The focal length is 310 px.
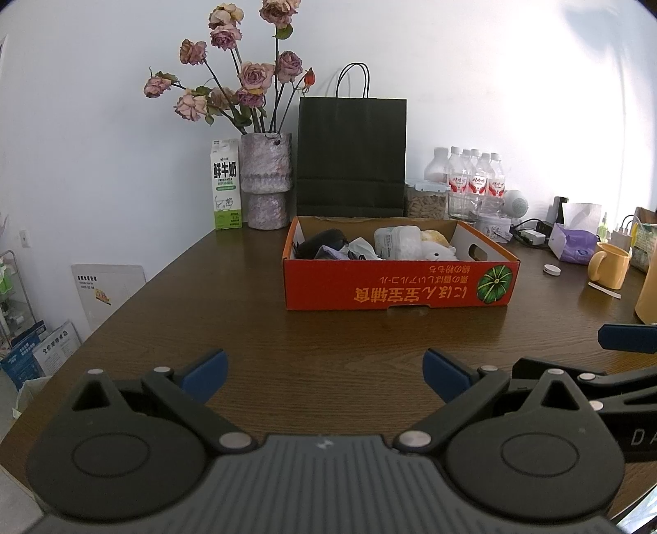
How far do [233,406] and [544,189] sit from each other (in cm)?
100.5

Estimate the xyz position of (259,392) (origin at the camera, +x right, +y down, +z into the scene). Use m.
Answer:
(-0.061, 0.108, 0.263)

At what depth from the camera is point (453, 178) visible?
0.73 m

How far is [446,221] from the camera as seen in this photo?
22.81 inches

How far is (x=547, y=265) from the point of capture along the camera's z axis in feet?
1.74

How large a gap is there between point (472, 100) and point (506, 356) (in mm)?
722

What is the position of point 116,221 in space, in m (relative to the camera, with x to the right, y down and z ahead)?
(-0.734, -0.188, 0.878)

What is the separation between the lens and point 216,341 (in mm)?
334

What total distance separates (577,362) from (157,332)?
0.53m

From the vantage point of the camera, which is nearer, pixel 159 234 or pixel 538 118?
pixel 538 118

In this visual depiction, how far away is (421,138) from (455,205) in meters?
0.20

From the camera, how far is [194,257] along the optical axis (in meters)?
0.58

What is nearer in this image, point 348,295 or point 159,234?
point 348,295

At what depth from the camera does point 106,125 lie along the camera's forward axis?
2.445 ft

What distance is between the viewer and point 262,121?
0.63m

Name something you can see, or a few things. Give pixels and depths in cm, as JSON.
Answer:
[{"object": "milk carton", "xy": [225, 185], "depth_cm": 72.6}, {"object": "shallow orange cardboard box", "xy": [394, 288], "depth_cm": 38.1}, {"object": "black paper bag", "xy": [351, 156], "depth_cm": 67.3}, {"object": "dark wooden counter", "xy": [337, 341], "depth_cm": 33.8}]

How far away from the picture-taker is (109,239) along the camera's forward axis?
0.91 m

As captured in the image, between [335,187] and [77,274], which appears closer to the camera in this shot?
[335,187]
